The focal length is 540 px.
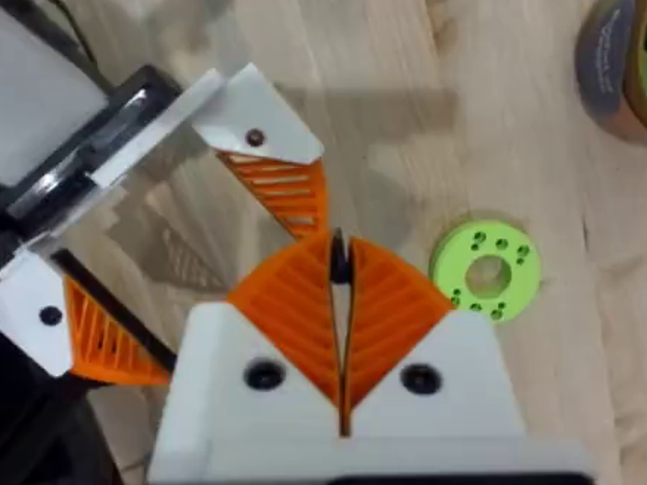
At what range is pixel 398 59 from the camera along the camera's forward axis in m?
0.412

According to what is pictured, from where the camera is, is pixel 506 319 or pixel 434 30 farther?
pixel 506 319

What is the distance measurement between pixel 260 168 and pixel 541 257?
289mm

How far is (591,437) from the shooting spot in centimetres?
48.9

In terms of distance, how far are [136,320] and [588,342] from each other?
0.382 m

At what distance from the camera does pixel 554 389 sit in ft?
1.565

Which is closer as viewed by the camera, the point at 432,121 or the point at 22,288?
the point at 22,288

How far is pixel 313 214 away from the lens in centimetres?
26.7

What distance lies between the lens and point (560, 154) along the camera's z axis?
16.92 inches

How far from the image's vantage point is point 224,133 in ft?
0.806

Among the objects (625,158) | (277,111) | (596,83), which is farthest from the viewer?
(625,158)

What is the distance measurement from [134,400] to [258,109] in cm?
32.2

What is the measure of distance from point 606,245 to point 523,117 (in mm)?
130

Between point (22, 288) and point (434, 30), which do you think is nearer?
point (22, 288)

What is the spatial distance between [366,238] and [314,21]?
6.79 inches

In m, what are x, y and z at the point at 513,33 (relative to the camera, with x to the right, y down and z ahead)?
(0.145, -0.160, 0.408)

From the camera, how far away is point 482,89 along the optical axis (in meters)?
0.417

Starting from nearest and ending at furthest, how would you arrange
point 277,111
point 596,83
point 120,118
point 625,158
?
point 120,118
point 277,111
point 596,83
point 625,158

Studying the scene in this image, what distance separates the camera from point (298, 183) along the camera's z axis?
10.35 inches

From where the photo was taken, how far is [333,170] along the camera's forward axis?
42.9cm

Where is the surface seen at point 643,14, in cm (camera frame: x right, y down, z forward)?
(19.0, -13.6, 31.7)

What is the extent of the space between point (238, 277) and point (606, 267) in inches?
12.18

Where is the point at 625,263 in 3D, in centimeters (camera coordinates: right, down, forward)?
(25.4, 1.7, 45.2)
